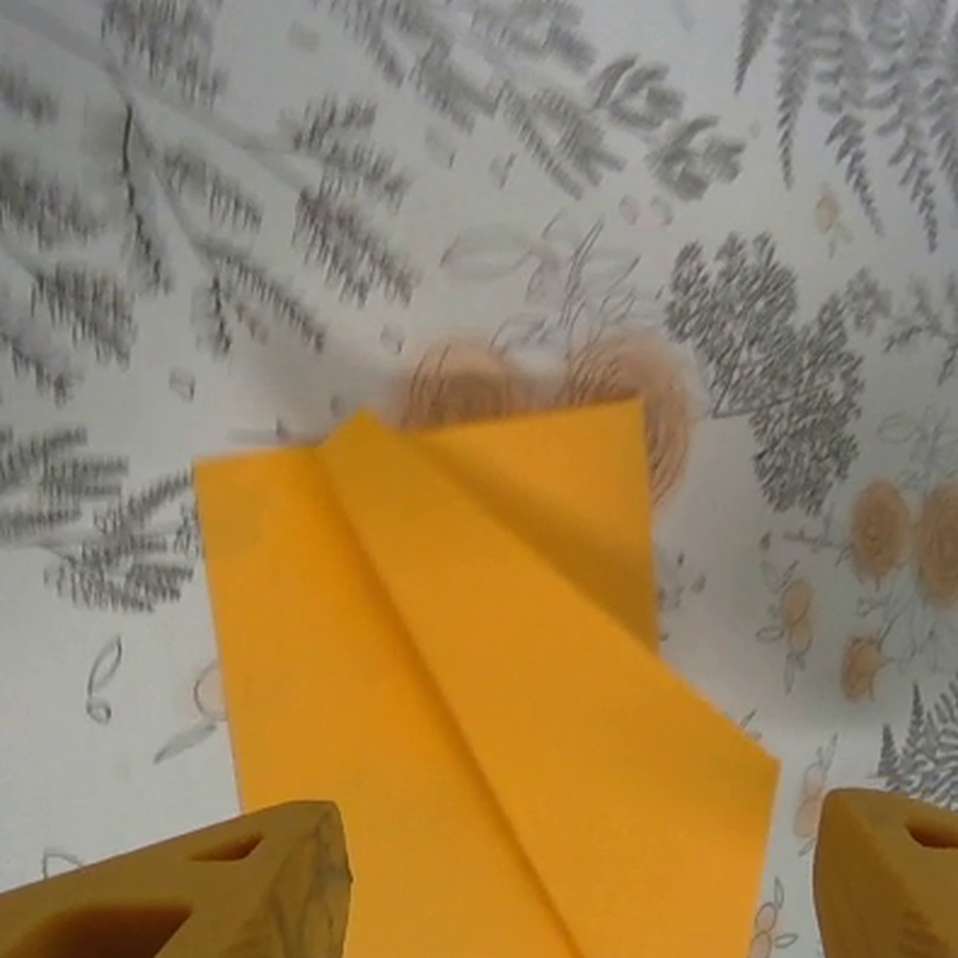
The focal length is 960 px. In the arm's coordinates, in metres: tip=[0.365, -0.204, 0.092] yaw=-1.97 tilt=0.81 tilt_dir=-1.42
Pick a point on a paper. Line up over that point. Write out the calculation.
Paper: at (557, 818)
Spot straight below the gripper: (247, 688)
Offset right in the picture ≈ 0.057 m
Offset up in the picture ≈ -0.036 m
Picture right, in the arm's axes = (cos(yaw), sin(yaw)) = (cos(-1.97), sin(-1.97)) = (-0.389, -0.921)
Picture up, in the arm's axes = (-sin(yaw), cos(yaw)) = (0.921, -0.389)
Move = offset right × picture right + offset up × picture up = 0.057 × (-0.389, -0.921) + (-0.036) × (0.921, -0.389) = (-0.055, -0.038) m
Goal = tip + move = (0.365, -0.204) + (-0.055, -0.038) = (0.310, -0.242) m
Length of the move = √((-0.055)² + (-0.038)²) = 0.067 m
Lined up before moving (within 0.02 m)? 0.067 ≥ 0.02, so no
